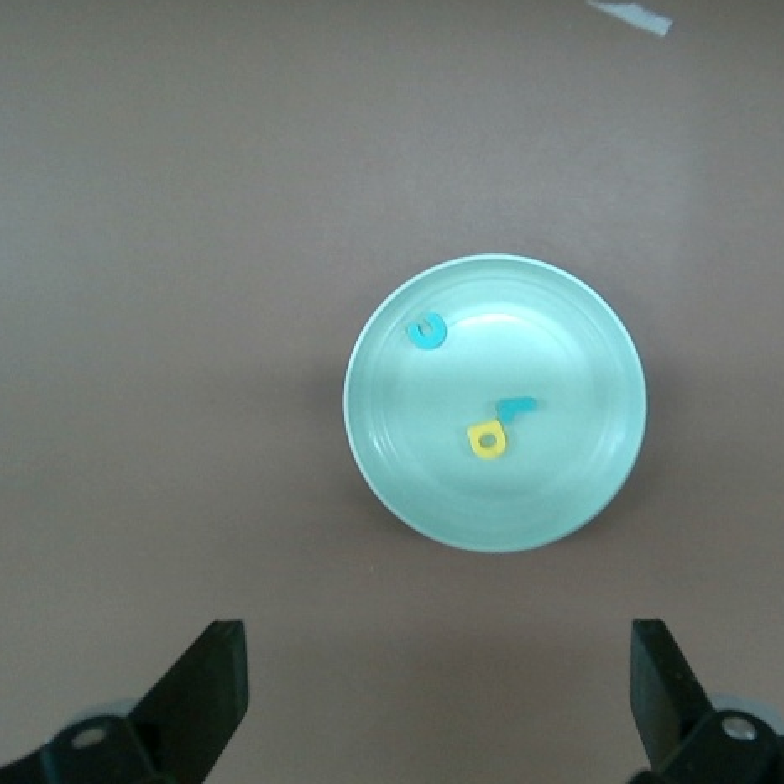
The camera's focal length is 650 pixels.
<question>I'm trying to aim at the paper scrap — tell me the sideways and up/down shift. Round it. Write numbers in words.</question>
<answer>Four inches right, eleven inches up.</answer>
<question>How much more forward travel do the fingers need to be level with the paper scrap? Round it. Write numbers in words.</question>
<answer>Eleven inches.</answer>
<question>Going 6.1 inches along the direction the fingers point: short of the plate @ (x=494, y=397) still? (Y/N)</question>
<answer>Y.</answer>
